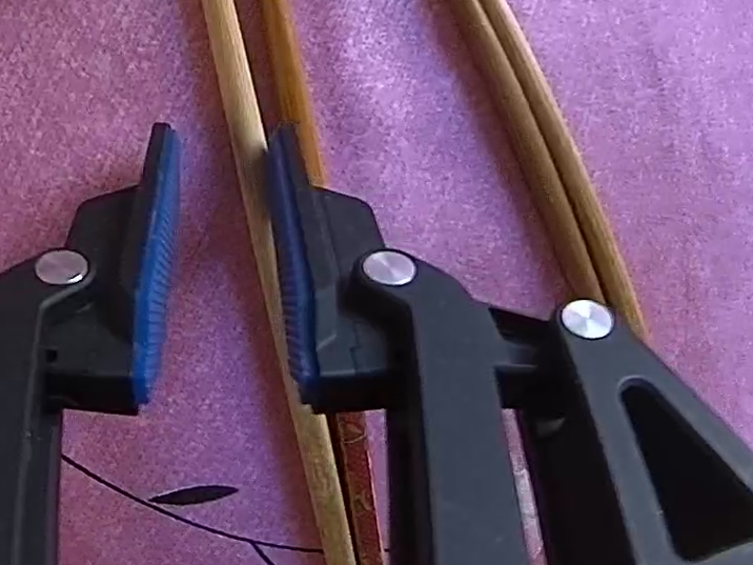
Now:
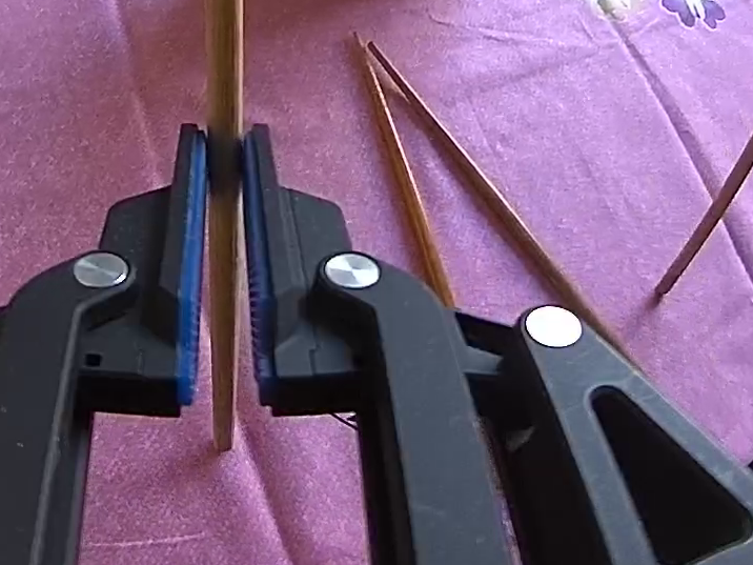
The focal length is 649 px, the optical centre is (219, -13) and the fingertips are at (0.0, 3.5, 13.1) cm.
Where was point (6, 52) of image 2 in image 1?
out of view
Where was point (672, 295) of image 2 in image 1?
[725, 301]
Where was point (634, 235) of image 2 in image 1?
[698, 200]
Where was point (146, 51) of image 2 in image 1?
out of view
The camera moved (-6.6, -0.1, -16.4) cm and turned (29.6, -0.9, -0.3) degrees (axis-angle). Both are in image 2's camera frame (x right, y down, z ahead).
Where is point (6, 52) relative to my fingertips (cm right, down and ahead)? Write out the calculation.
Same point in image 1: out of view, so can't triangulate
Depth by eye ≈ 30.2 cm
Right of the camera ≈ -10.3 cm
Down from the camera ≈ 3.1 cm
From the fingertips = (right, down, depth) - fingertips = (-10.3, 3.1, 30.2) - (0.0, 3.5, 13.1) = (-10.3, -0.4, 17.1) cm
Between the fingers? no
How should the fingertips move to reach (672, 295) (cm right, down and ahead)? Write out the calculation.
Same point in image 1: (725, 301)
Lens distortion: noticeable, but triangulation still works here
With the camera's turn undone = (725, 301) rotated by (-29.6, 0.9, 0.3) degrees = (1048, 949)
Shift in y = 949 - 295 = 654 px
Pixels from centre = 949 - (-13) = 962 px
Depth = (focal length * move down - pixels from centre * move ahead) / shift = (649 * (-0.1) - 962 * (-16.4)) / 654 = (-64.9 - (-15776.8)) / 654 = 15711.9 / 654 = 24.0 cm
Right of the camera ≈ 22.8 cm
Down from the camera ≈ 15.5 cm
From the fingertips = (right, down, depth) - fingertips = (22.8, 15.5, 24.0) - (0.0, 3.5, 13.1) = (22.8, 12.0, 10.9) cm
Between the fingers? no
